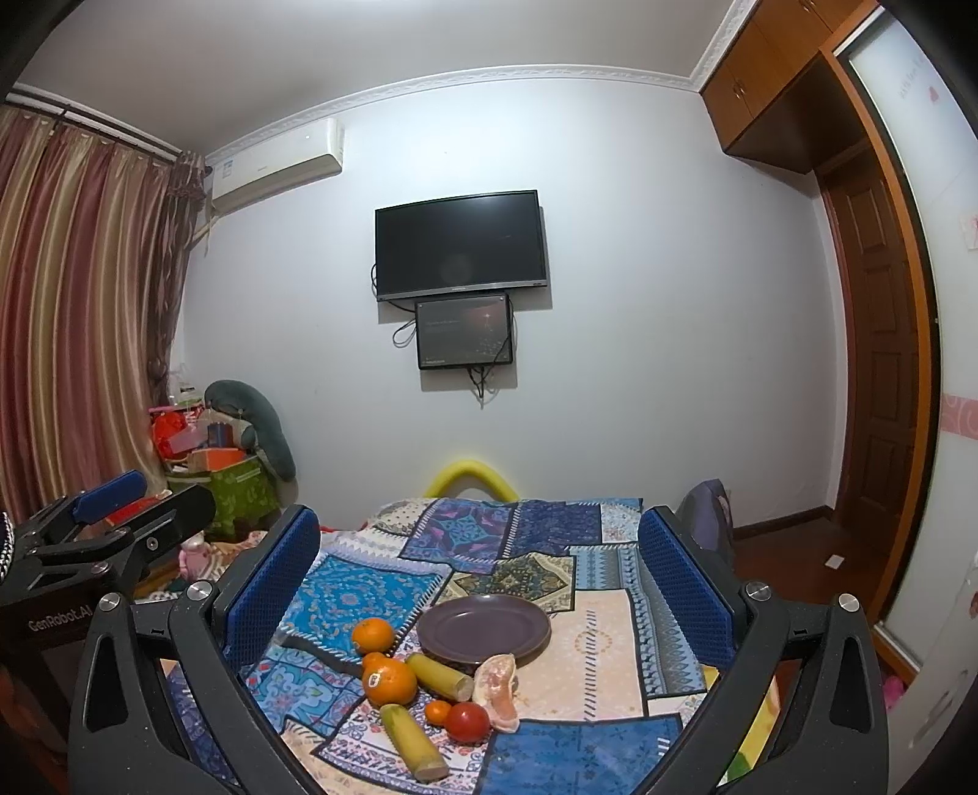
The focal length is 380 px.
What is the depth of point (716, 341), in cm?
146.1
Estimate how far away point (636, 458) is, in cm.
155.9
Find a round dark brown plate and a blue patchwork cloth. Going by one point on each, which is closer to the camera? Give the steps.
Round dark brown plate: pixel (466, 630), depth ≈ 49.2 cm
Blue patchwork cloth: pixel (463, 534), depth ≈ 81.0 cm
Compare the depths: 49.2 < 81.0
Answer: round dark brown plate
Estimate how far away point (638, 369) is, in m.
1.519
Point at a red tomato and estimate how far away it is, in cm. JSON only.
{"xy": [466, 724], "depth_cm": 28.6}
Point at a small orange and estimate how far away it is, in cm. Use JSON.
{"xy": [371, 636], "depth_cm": 43.9}
